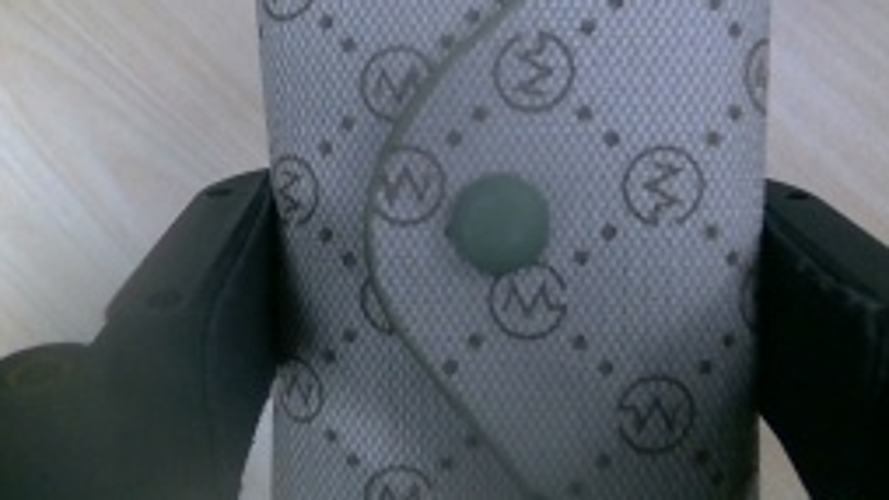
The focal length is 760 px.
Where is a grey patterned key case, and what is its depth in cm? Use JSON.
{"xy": [523, 232], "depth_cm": 7.6}
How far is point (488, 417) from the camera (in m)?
0.080
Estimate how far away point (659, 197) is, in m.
0.076
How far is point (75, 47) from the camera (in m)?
0.182
